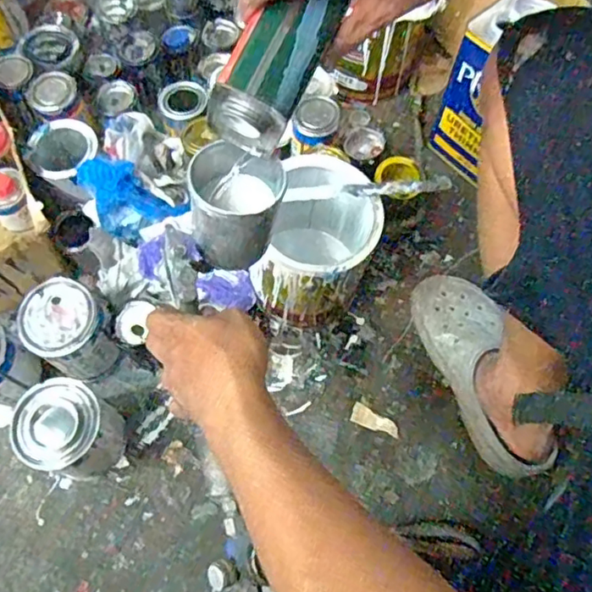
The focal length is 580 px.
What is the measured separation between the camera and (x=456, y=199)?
0.95 m

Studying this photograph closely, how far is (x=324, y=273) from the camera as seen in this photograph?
67.9 centimetres

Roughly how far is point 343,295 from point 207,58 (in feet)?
1.56

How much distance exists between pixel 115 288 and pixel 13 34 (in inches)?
22.73

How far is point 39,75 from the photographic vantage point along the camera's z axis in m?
0.86

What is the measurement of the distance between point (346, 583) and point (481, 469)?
53.9 cm

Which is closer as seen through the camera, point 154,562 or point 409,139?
point 154,562

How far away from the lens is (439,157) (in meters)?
0.99

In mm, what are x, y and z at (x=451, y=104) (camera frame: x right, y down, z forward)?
(233, -288, 876)

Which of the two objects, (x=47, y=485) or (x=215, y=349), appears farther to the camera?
(x=47, y=485)

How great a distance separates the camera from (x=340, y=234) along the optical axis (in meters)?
0.90

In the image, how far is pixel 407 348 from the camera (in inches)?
33.88

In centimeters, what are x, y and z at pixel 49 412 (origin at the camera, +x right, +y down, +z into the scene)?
(-29.0, 13.7, 67.0)

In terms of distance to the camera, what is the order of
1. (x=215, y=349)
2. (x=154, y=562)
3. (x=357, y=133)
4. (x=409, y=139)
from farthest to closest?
(x=409, y=139) > (x=357, y=133) > (x=154, y=562) > (x=215, y=349)

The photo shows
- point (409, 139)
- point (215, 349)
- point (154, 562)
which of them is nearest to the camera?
point (215, 349)

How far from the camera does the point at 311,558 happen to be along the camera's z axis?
0.30 m

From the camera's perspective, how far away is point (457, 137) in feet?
3.00

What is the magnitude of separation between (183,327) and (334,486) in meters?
0.18

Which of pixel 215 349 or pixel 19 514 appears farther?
pixel 19 514

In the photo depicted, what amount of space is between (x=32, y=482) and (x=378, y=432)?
1.548ft

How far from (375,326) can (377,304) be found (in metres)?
0.04

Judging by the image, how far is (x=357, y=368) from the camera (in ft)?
2.77

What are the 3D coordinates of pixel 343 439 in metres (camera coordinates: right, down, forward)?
(0.064, 0.195, 0.804)
